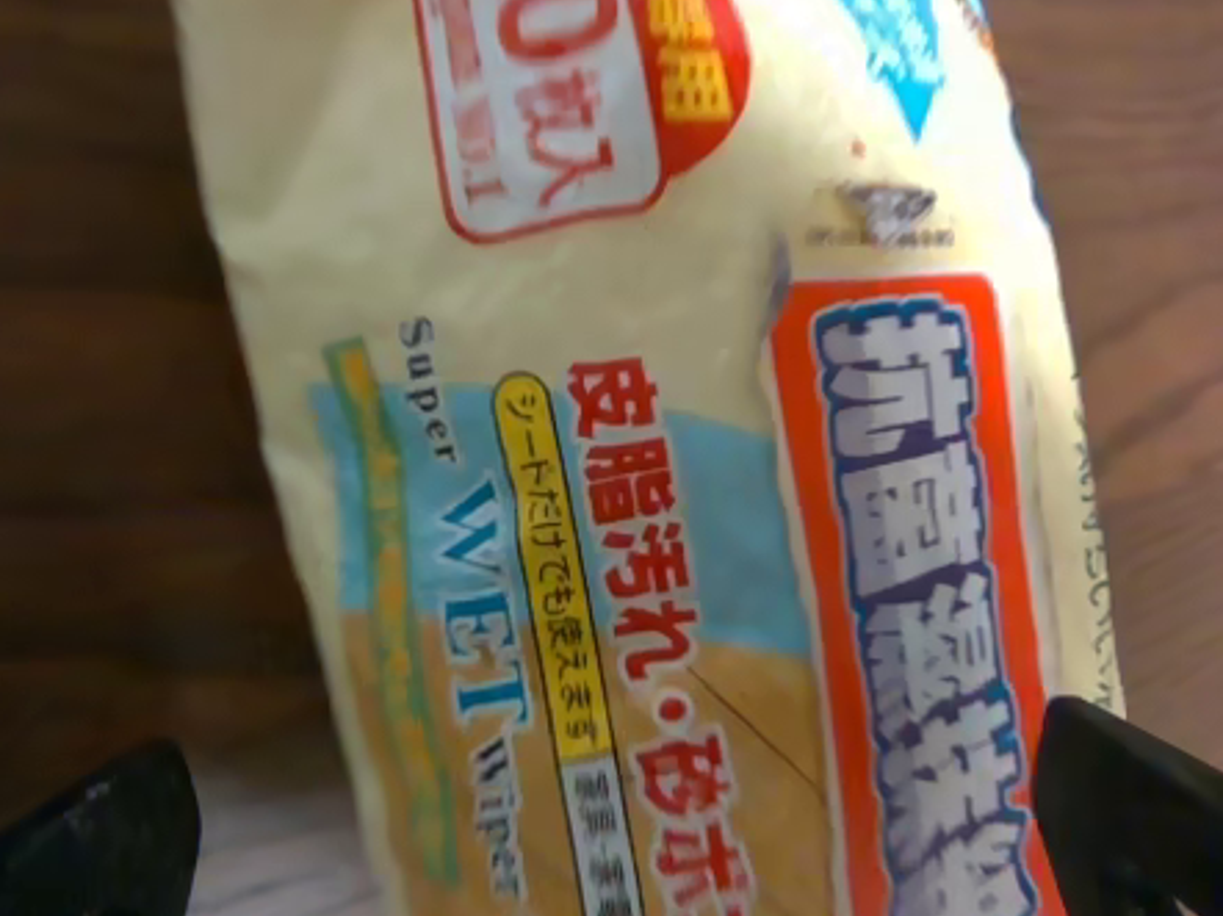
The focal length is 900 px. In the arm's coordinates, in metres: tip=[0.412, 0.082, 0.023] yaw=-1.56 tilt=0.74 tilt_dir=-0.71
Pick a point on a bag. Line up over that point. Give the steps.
Bag: at (635, 239)
Spot straight below the gripper: (585, 801)
Gap right in the image: about -0.006 m (measured in the arm's xy plane; from this camera angle, the point appears right of the landing spot)
Gap up in the image: about 0.053 m
Image right, in the arm's axes = (cos(yaw), sin(yaw)) = (cos(-1.56), sin(-1.56)) = (0.011, -1.000)
Image up, in the arm's axes = (-sin(yaw), cos(yaw)) = (1.000, 0.011)
Move = gap right * image right + gap up * image up = -0.006 * (0.011, -1.000) + 0.053 * (1.000, 0.011) = (0.053, 0.007) m
Goal = tip + move = (0.412, 0.082) + (0.053, 0.007) = (0.465, 0.089) m
Length of the move = sqrt(0.053^2 + 0.007^2) = 0.053 m
Lined up before the move (within 0.02 m)? 0.053 >= 0.02, so no
